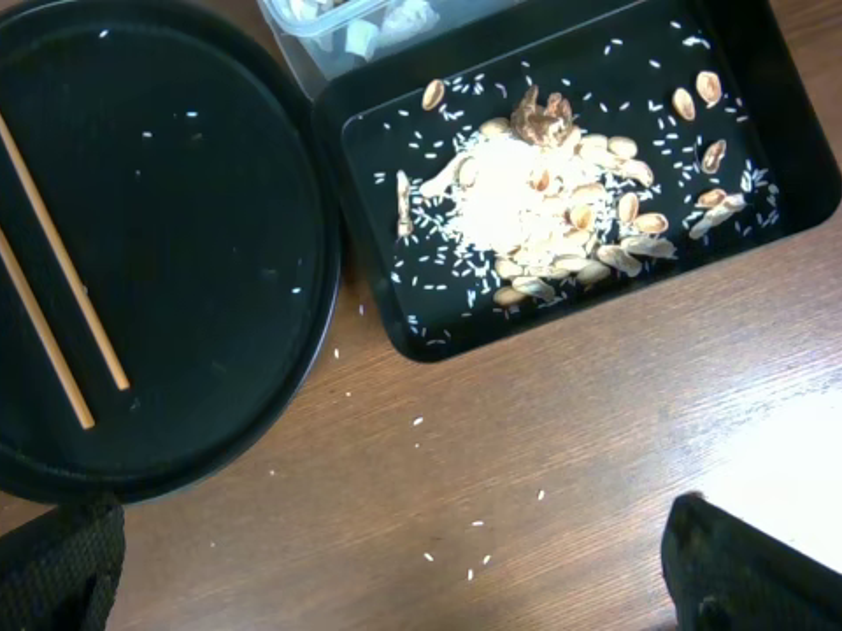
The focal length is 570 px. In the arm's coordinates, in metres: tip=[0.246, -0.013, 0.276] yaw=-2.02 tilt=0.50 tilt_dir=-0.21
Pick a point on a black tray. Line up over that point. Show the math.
Black tray: at (763, 116)
Going straight down, the gripper lands at: (445, 391)
Offset right in the picture ≈ 0.195 m
Offset up in the picture ≈ 0.173 m
Picture right, in the arm's axes = (cos(yaw), sin(yaw)) = (cos(-2.02), sin(-2.02)) = (-0.434, -0.901)
Picture up, in the arm's axes = (-sin(yaw), cos(yaw)) = (0.901, -0.434)
Move = offset right × picture right + offset up × picture up = 0.195 × (-0.434, -0.901) + 0.173 × (0.901, -0.434) = (0.071, -0.251) m
Goal = tip + move = (0.246, -0.013) + (0.071, -0.251) = (0.317, -0.264) m
Distance to move = √(0.071² + (-0.251)²) = 0.261 m
Lined up before the move (within 0.02 m)? 0.261 ≥ 0.02, so no
